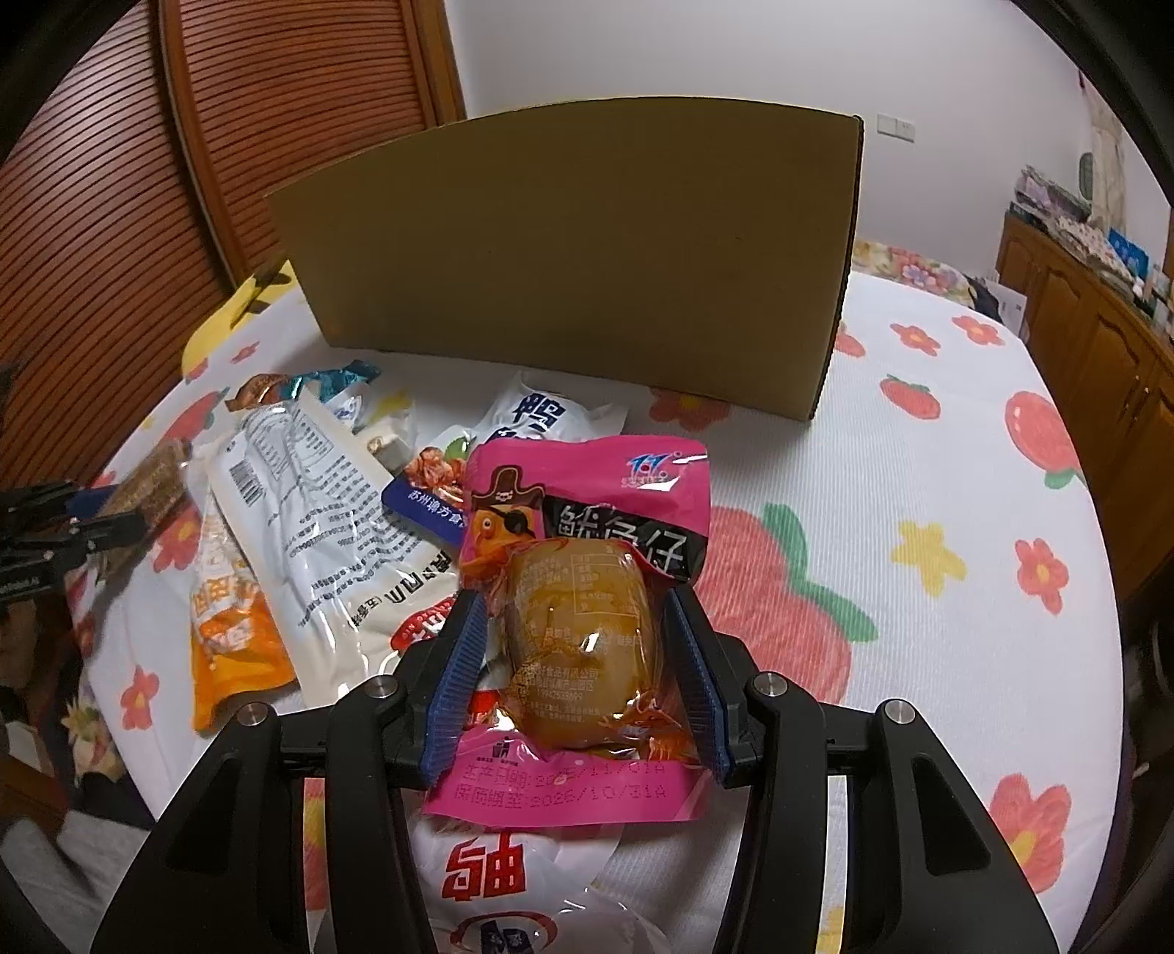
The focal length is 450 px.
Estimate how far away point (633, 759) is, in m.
0.082
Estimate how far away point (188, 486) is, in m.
0.153
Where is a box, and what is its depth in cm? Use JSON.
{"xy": [670, 243], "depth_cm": 13.6}
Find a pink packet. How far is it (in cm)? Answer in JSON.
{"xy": [633, 488], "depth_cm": 11.9}
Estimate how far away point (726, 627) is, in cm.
11.8
